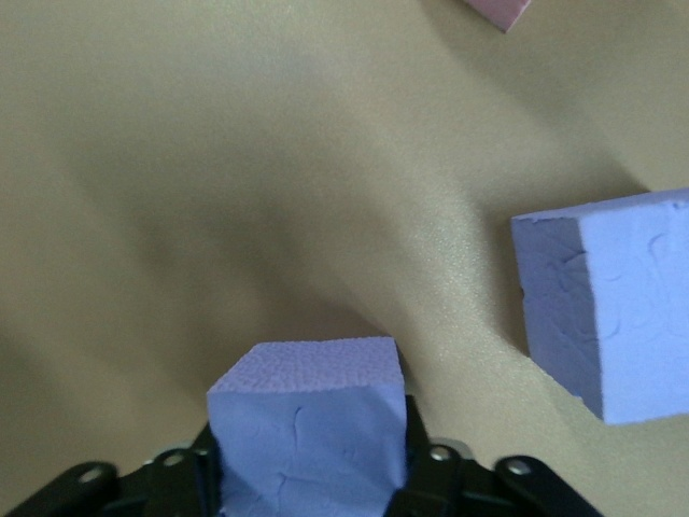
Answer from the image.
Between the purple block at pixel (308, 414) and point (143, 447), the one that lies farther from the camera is point (143, 447).
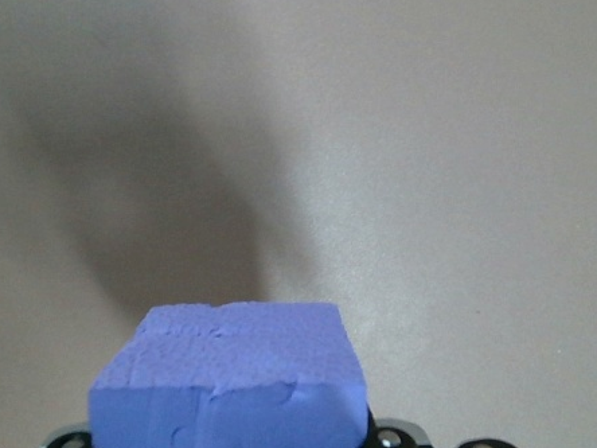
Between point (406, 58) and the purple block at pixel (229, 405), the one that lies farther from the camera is point (406, 58).
